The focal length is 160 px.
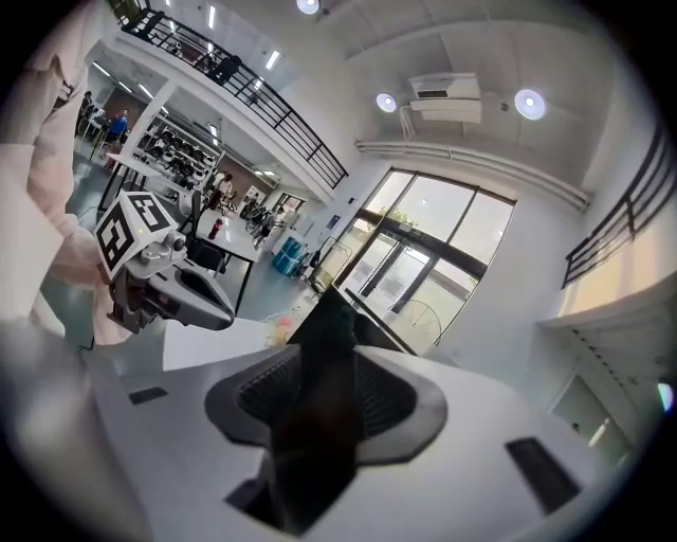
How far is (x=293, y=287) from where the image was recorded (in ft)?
11.874

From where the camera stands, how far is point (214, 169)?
9.370ft

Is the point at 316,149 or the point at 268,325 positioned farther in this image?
the point at 316,149

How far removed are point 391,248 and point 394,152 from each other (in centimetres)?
291.2

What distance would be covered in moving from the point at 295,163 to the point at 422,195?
10.940ft

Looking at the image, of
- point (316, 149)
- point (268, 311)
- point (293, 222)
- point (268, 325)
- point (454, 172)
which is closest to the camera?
point (268, 325)

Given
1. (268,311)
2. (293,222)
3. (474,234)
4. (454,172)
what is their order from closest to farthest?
1. (268,311)
2. (474,234)
3. (454,172)
4. (293,222)

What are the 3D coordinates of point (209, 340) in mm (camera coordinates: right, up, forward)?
(-446, -270, 480)

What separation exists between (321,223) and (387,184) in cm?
230.8

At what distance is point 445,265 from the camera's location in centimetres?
278.7

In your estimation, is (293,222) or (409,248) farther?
(293,222)

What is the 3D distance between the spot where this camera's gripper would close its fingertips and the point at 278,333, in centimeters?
31.6

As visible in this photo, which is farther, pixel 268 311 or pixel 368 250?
pixel 368 250

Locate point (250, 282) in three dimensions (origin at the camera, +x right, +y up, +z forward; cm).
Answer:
(-137.9, -25.0, 257.8)

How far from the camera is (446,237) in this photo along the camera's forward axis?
114.08 inches

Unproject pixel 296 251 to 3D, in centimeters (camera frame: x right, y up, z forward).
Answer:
(-82.1, 39.5, 383.2)

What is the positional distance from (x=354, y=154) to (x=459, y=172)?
329.1 centimetres

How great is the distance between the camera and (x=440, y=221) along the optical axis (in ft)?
10.084

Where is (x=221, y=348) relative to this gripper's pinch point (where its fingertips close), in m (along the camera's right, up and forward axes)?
(-0.397, -0.249, 0.383)

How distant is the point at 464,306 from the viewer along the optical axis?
2.234 m

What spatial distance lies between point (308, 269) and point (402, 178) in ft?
12.434

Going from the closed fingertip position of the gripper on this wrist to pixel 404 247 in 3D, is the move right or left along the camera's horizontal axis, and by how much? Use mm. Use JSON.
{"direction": "right", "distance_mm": 1679}

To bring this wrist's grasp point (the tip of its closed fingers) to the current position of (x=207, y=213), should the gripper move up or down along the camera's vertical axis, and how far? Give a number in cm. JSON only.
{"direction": "up", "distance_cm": 73.7}

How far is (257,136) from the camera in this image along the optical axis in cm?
285.1

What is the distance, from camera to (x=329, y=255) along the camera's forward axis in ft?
14.780

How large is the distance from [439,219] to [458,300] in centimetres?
179.9

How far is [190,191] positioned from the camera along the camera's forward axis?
8.892 feet
